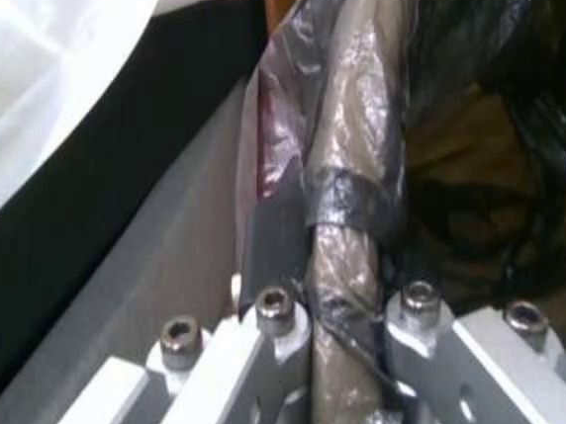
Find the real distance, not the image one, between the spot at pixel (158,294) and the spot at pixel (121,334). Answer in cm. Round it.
~6 cm
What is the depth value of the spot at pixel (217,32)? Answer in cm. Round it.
~56 cm
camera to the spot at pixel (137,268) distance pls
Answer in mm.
~470 mm
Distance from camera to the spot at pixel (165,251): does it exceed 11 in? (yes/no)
Yes
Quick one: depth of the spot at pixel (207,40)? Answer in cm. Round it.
~54 cm
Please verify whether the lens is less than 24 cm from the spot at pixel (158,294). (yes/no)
No
